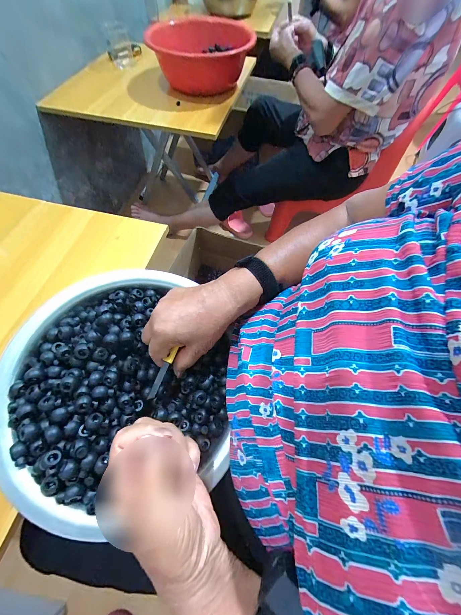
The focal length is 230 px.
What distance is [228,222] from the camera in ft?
3.871

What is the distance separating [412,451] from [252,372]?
138mm

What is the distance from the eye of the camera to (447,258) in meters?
0.141

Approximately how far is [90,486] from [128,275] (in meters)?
0.250

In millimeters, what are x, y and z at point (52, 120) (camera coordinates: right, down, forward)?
(-598, -628, 785)

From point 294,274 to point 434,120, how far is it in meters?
1.875

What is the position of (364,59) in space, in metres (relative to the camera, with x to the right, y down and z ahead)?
(0.309, -0.571, 0.538)

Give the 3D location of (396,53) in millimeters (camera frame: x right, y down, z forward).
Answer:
(371, -567, 523)

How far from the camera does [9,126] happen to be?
2.224ft

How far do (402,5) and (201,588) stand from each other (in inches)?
36.14

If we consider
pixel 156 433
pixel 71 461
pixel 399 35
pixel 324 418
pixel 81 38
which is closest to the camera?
pixel 324 418

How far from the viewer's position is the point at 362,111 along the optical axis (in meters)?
0.615

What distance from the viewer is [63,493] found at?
0.773ft

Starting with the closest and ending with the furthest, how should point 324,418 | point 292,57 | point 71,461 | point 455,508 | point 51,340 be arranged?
1. point 455,508
2. point 324,418
3. point 71,461
4. point 51,340
5. point 292,57

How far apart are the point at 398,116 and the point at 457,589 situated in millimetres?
906

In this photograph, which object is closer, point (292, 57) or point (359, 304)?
point (359, 304)

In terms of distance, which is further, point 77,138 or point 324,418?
point 77,138

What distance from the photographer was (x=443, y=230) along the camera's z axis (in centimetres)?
15.0

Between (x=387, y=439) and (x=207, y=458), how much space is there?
0.212 meters

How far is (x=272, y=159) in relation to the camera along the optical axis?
2.584 ft

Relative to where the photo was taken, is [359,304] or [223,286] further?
[223,286]

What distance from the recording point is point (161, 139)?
0.899m

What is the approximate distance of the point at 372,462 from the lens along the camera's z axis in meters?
0.125
